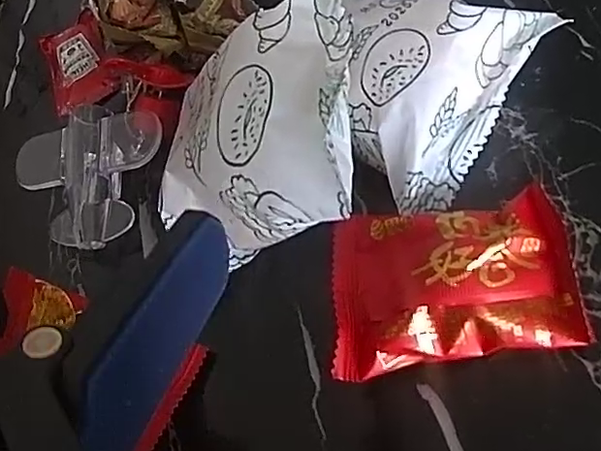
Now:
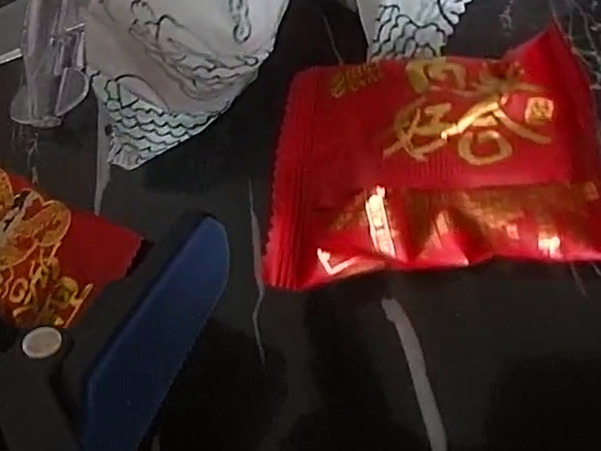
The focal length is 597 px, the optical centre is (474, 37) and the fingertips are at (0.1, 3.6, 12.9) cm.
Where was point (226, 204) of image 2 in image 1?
[284, 319]
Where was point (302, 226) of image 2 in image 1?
[358, 334]
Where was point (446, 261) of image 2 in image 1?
[468, 353]
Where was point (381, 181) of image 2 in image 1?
[424, 301]
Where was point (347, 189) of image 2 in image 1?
[396, 307]
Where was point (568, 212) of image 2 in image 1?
[554, 315]
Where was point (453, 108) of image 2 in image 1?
[474, 249]
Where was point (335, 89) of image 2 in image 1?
[375, 233]
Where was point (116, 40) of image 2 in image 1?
[197, 195]
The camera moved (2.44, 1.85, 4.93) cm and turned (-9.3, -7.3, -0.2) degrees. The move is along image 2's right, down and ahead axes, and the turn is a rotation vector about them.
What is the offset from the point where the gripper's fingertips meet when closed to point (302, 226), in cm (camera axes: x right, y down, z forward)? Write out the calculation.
Match in image 1: (358, 334)
Lens distortion: large, but it has little effect on this depth
Without the rotation = (358, 334) rotated by (9.3, 7.3, 0.2) degrees = (440, 217)
Shift in x = 440 - 302 = 138 px
Pixels from centre = 440 - 474 = -34 px
Depth = (focal length * move right - pixels from centre * move ahead) / shift = (597 * 2.44 - (-34) * 4.93) / 138 = (1456.68 - (-167.62)) / 138 = 1624.3 / 138 = 11.8 cm
Right of the camera: about -3.6 cm
Down from the camera: about 4.0 cm
From the fingertips = (right, down, depth) - fingertips = (-3.6, 4.0, 11.8) - (0.1, 3.6, 12.9) = (-3.7, 0.4, -1.1) cm
Would the fingertips close on that exact spot? maybe
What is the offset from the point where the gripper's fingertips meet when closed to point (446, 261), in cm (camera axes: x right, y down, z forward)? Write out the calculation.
Match in image 1: (468, 353)
Lens distortion: large, but it has little effect on this depth
Without the rotation = (468, 353) rotated by (9.3, 7.3, 0.2) degrees = (541, 239)
Shift in x = 541 - 446 = 95 px
Pixels from centre = 541 - 474 = 67 px
Depth = (focal length * move right - pixels from centre * move ahead) / shift = (597 * 2.44 - 67 * 4.93) / 95 = (1456.68 - 330.31) / 95 = 1126.37 / 95 = 11.9 cm
Right of the camera: about -0.6 cm
Down from the camera: about 4.7 cm
From the fingertips = (right, down, depth) - fingertips = (-0.6, 4.7, 11.9) - (0.1, 3.6, 12.9) = (-0.7, 1.1, -1.0) cm
Would the fingertips close on that exact spot? yes
